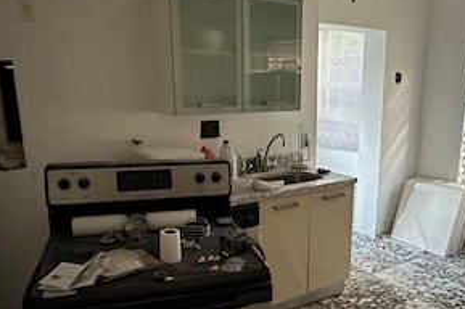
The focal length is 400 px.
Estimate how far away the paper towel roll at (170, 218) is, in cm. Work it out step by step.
Edges: (145, 221), (197, 217)
Actual size ~ 21.5 cm
Apparent size = sqrt((197 - 145)**2 + (221 - 217)**2) = 52 px
Distance = focal length * actual size / apparent size = 400 * 21.5 / 52 = 165.4 cm
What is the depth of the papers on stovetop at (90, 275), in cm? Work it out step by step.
Edges: (36, 289), (147, 252)
Actual size ~ 36.9 cm
Apparent size = sqrt((147 - 36)**2 + (289 - 252)**2) = 117 px
Distance = focal length * actual size / apparent size = 400 * 36.9 / 117 = 126.2 cm
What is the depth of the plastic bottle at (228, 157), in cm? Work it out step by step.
Edges: (221, 142), (237, 177)
Actual size ~ 26.7 cm
Apparent size = sqrt((237 - 221)**2 + (177 - 142)**2) = 38 px
Distance = focal length * actual size / apparent size = 400 * 26.7 / 38 = 281.1 cm
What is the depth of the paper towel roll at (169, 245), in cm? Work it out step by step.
Edges: (170, 227), (170, 263)
Actual size ~ 12.2 cm
Apparent size = 263 - 227 = 36 px
Distance = focal length * actual size / apparent size = 400 * 12.2 / 36 = 135.6 cm
